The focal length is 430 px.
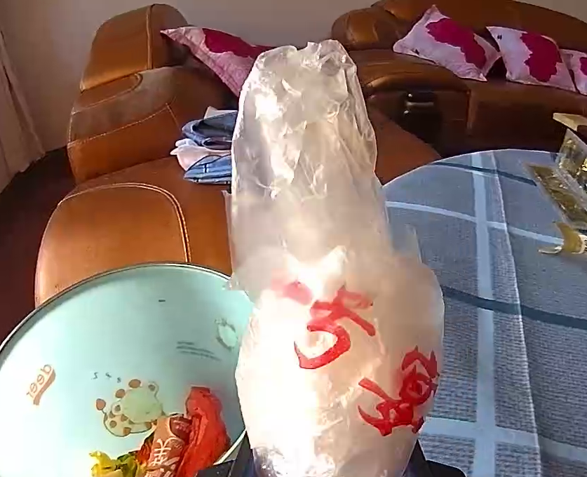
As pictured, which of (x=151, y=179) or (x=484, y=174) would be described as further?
(x=151, y=179)

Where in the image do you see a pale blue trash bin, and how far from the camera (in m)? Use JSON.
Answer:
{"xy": [104, 341], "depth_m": 0.347}

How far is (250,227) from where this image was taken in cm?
10.9

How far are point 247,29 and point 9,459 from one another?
2581 millimetres

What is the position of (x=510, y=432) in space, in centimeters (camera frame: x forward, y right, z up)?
(17.1, 10.2, -8.8)

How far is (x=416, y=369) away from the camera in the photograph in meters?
0.089

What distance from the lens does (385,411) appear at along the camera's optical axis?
8.3 cm

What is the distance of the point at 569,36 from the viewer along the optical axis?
2.186 meters

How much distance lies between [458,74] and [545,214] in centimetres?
183.1

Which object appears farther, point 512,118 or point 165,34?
point 512,118

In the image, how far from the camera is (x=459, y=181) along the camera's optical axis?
395 mm

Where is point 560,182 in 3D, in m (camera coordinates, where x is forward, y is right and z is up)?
(0.399, 0.280, 0.073)

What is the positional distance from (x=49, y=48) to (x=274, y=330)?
2.779m

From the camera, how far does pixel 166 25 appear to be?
142.8cm

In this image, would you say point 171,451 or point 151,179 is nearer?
point 171,451

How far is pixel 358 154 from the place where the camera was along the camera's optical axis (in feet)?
0.336

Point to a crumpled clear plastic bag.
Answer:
(321, 299)

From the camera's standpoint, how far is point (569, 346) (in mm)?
223

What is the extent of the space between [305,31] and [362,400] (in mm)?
2695
